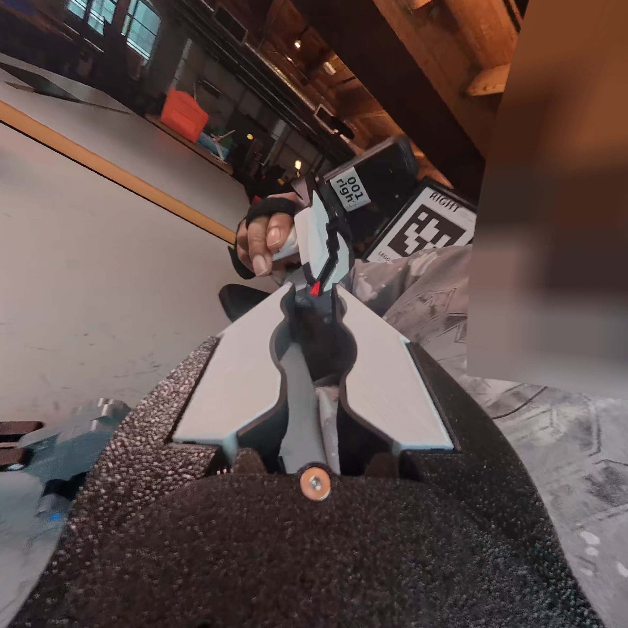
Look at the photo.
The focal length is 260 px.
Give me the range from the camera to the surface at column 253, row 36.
Approx. 4.71 m
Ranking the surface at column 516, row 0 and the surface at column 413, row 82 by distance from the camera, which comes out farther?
The surface at column 413, row 82
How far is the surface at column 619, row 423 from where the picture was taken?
Approx. 0.19 m
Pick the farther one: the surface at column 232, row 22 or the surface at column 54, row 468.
The surface at column 232, row 22
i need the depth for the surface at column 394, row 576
Approx. 0.04 m
